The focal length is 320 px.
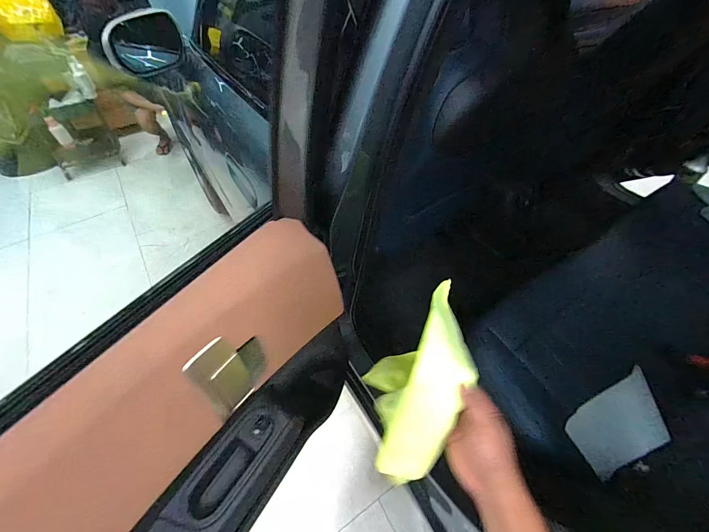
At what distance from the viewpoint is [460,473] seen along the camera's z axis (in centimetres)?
40.7

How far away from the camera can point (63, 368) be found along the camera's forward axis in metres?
0.293

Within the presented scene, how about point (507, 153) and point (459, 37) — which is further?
point (507, 153)

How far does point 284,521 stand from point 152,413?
1.081 metres

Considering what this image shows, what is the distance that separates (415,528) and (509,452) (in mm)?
936

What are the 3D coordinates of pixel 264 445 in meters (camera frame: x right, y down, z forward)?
(-0.141, 0.284, 0.511)

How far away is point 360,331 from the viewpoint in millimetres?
1052

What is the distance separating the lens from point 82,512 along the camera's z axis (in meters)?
0.322

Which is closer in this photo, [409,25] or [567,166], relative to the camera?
[409,25]

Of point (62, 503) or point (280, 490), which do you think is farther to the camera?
point (280, 490)

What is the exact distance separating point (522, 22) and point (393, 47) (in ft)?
0.968

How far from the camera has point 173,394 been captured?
0.348 metres

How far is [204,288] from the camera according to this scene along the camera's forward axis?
0.373 metres

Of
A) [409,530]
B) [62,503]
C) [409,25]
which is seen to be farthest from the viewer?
[409,530]

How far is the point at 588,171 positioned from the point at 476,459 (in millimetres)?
505

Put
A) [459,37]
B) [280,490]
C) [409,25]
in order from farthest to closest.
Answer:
[280,490], [459,37], [409,25]

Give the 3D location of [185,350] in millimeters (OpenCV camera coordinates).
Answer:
(-183, 92, 352)

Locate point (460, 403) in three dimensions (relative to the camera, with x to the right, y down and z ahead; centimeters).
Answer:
(13.6, 17.6, 41.4)

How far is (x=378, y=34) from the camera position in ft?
1.486

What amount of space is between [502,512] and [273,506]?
1077 mm

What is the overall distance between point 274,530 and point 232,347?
109.2 centimetres

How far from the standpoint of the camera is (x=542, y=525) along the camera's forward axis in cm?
34.8

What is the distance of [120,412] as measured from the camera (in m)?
0.318
